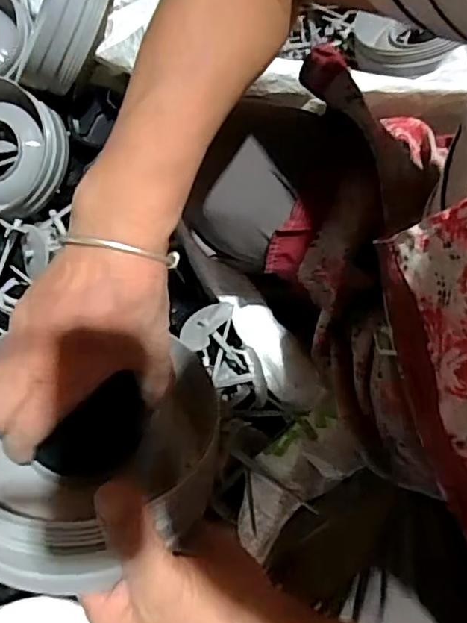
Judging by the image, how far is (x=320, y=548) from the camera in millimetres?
571

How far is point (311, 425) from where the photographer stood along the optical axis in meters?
0.574

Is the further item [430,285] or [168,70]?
[430,285]

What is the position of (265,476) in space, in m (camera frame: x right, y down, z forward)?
(0.028, 0.150, 0.555)

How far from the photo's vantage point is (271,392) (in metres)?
0.611

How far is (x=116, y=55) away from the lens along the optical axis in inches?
20.74

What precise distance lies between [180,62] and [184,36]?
0.015 metres

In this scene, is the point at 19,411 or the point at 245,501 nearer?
the point at 19,411

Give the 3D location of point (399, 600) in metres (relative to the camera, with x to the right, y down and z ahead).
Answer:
(0.115, 0.197, 0.427)

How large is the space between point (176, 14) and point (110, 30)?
30.9 centimetres

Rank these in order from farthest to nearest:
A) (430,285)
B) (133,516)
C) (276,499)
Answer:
(276,499), (430,285), (133,516)

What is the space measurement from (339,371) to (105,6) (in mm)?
457

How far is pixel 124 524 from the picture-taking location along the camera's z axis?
0.889 feet

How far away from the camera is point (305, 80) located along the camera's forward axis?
0.444 metres

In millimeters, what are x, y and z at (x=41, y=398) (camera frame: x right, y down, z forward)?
(-95, 41, 283)

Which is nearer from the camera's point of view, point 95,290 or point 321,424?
point 95,290

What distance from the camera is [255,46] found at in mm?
296

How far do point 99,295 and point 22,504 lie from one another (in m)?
0.122

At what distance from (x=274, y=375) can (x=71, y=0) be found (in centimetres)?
44.3

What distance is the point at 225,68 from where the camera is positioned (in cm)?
29.2

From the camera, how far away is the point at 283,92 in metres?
0.530

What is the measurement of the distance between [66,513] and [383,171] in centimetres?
32.9

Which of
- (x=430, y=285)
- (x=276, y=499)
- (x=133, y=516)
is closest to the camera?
(x=133, y=516)
